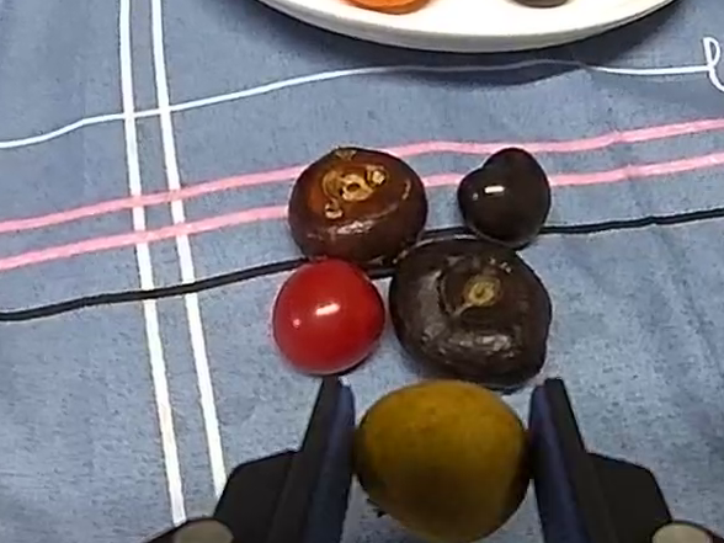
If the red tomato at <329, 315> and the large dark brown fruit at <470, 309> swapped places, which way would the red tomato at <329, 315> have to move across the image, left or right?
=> right
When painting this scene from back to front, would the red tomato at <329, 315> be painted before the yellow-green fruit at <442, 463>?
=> yes
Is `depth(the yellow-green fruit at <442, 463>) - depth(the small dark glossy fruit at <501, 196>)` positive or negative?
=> negative
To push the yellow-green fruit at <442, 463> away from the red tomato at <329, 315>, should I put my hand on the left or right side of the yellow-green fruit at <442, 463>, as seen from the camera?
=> left
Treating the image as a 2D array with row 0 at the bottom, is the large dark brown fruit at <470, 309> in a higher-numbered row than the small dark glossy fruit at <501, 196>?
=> no
